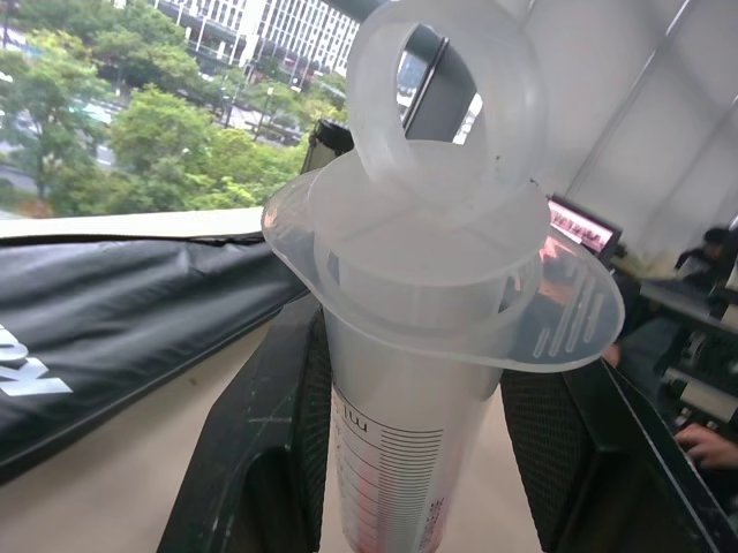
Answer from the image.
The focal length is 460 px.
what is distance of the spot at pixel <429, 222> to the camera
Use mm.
67 mm
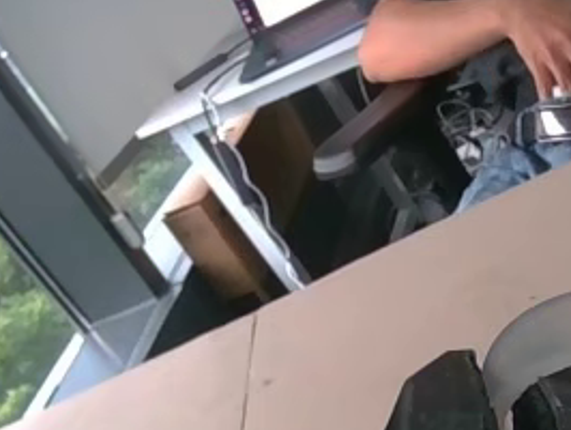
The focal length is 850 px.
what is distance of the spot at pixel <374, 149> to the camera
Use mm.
1037 mm
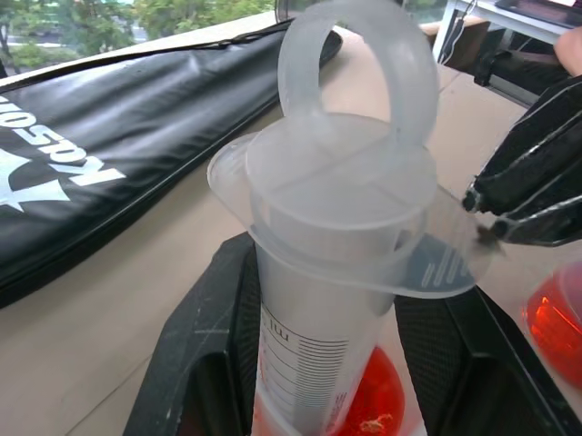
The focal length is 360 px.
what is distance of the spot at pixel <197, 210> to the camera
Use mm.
286 mm
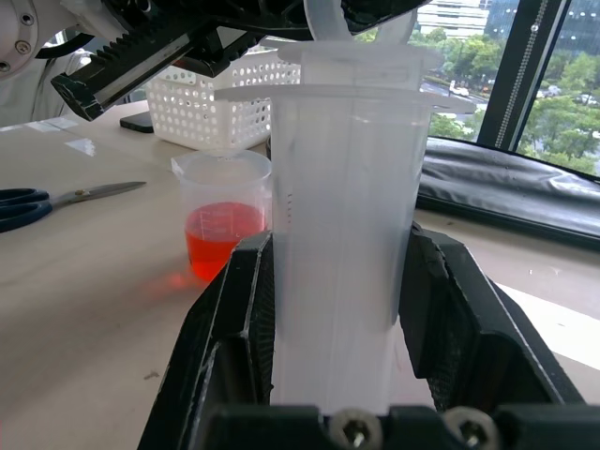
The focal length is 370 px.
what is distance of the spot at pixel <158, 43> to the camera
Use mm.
120 mm
